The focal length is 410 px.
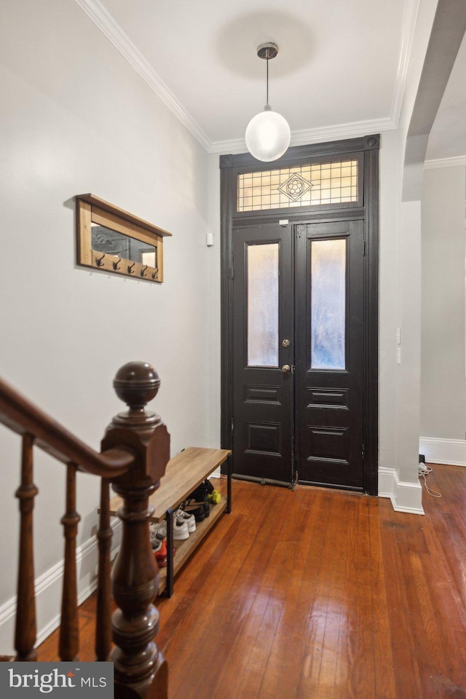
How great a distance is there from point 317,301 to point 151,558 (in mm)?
2771

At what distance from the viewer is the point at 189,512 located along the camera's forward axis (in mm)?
2570

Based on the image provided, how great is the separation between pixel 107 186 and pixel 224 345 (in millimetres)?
1757

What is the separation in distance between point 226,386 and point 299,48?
95.9 inches

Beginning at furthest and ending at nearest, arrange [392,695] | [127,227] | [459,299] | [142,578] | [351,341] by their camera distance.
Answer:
[459,299], [351,341], [127,227], [392,695], [142,578]

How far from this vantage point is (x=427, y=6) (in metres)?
1.74

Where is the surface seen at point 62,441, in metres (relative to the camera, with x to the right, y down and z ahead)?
(-0.27, 0.15, 0.67)

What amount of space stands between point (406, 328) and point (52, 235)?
2.36 m

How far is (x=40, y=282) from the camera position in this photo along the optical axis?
5.70 ft

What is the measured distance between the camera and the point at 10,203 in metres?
1.59

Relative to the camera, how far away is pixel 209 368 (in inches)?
145

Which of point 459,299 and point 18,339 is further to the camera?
point 459,299

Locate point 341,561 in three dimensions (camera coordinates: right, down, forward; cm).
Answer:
(60, 117, 229)

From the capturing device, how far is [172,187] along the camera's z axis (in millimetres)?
2953

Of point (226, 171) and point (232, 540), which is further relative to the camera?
point (226, 171)

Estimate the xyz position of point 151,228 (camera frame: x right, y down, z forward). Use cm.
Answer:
(-50, -75, 255)

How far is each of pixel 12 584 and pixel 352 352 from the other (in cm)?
262

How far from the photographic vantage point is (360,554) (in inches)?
93.0

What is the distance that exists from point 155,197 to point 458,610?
2777 millimetres

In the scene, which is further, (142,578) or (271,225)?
(271,225)

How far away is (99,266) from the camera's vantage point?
2.09 m

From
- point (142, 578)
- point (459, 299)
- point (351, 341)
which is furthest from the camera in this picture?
point (459, 299)

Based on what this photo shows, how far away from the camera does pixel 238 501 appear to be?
311cm
